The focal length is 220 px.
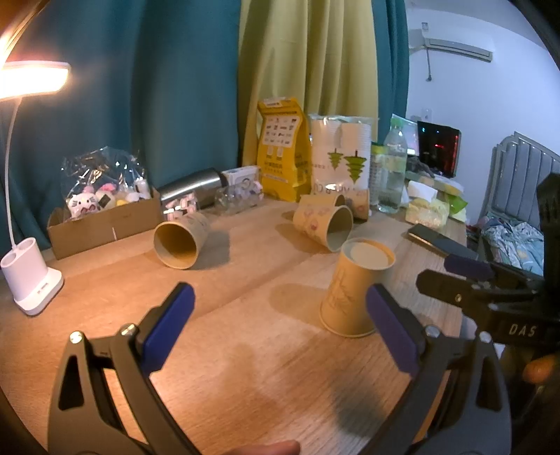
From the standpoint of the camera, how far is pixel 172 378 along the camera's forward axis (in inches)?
5.30

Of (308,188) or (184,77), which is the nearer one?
(184,77)

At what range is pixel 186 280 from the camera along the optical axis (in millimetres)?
261

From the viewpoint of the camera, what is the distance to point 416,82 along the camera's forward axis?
4.881ft

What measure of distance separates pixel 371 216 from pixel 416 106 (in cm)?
196.5

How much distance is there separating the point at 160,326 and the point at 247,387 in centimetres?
11.6

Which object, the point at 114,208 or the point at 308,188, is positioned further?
the point at 308,188

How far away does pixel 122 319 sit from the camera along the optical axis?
18.1cm

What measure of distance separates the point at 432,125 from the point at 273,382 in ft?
7.221

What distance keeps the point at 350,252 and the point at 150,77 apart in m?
0.506

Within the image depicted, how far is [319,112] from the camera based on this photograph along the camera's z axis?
0.709m

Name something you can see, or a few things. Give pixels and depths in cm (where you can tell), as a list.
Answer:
- yellow bag (282, 154): 51.4 cm
- steel flask (191, 189)
- white desk lamp (32, 277)

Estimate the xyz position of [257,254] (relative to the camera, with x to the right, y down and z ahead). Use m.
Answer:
(-0.032, 0.042, 0.331)

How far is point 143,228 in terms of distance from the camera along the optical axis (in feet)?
1.221

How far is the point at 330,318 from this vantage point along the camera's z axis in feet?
0.650

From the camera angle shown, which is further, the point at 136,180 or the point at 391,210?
the point at 391,210

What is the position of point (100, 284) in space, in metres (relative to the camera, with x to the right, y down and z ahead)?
(-0.256, 0.081, 0.221)

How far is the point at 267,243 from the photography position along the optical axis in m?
0.362
